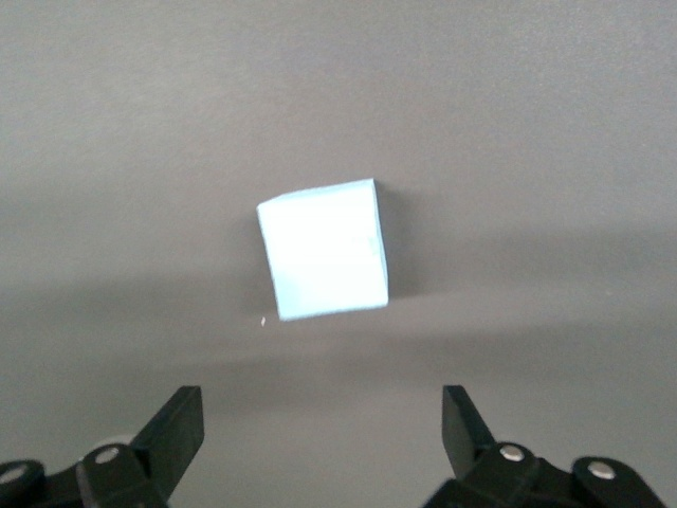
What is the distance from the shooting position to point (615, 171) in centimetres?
24.4

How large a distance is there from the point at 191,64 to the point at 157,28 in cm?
2.8

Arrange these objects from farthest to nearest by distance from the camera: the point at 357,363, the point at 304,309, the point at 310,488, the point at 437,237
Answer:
the point at 310,488 → the point at 357,363 → the point at 437,237 → the point at 304,309

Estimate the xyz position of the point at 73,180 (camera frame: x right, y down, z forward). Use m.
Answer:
(-0.177, -0.050, 0.268)

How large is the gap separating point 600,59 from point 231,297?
0.268m

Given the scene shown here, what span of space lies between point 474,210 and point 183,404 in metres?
0.197

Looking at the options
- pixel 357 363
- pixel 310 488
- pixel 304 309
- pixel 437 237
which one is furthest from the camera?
pixel 310 488

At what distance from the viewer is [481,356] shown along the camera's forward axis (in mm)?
278

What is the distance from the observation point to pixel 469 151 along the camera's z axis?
0.247m

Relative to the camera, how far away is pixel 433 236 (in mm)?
261

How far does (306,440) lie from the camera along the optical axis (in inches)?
11.87

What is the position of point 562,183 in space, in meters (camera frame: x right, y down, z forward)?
(0.135, -0.044, 0.248)

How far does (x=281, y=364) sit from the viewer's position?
0.288 meters

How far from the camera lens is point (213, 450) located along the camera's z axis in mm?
308

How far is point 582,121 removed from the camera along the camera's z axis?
0.784ft

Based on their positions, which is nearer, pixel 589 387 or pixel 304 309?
pixel 304 309

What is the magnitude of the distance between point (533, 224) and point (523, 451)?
0.182 meters

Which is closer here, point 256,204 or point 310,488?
point 256,204

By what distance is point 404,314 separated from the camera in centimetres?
27.4

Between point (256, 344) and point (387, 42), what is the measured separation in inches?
8.29

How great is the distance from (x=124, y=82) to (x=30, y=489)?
23.3cm

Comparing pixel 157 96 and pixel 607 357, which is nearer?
pixel 157 96

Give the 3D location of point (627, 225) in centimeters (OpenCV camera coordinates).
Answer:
(17.8, -1.8, 25.1)
